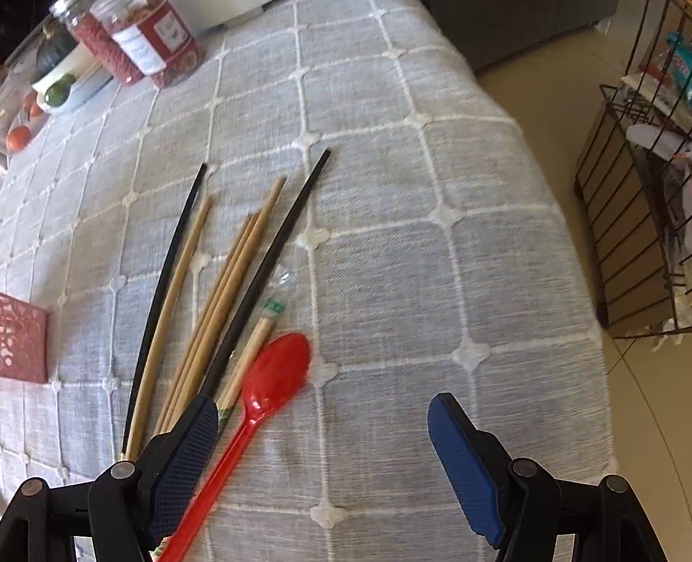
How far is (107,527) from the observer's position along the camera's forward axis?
0.04 metres

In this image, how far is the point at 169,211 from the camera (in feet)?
0.70

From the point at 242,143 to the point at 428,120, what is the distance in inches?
4.79

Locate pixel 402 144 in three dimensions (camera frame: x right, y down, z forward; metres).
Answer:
(0.033, -0.080, 0.190)

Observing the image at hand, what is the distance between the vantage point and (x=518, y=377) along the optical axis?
0.14 m

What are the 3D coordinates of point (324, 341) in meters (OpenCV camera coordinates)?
(-0.010, 0.029, 0.165)

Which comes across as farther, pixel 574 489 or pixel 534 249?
pixel 534 249

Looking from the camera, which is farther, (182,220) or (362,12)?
(362,12)

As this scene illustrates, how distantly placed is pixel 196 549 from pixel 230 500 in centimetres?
4.4

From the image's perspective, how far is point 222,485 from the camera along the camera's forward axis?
150 millimetres

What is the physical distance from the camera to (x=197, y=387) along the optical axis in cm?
16.8

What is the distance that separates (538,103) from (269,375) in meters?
0.67

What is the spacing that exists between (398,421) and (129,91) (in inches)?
15.54

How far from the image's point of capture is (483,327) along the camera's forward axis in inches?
5.92

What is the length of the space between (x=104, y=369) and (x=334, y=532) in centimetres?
17.7

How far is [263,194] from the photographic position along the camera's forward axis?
20.0 centimetres

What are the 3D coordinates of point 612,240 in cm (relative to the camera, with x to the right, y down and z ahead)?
(34.4, -6.0, 35.2)

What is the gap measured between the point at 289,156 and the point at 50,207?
266 mm

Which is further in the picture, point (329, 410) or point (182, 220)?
point (182, 220)

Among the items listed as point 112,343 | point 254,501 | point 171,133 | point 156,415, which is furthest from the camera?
point 171,133

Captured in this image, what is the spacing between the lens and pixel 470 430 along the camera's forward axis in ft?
0.28

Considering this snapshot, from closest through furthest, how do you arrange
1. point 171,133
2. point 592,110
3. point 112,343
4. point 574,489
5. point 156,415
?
point 574,489
point 156,415
point 112,343
point 171,133
point 592,110

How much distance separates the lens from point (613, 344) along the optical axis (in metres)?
0.40
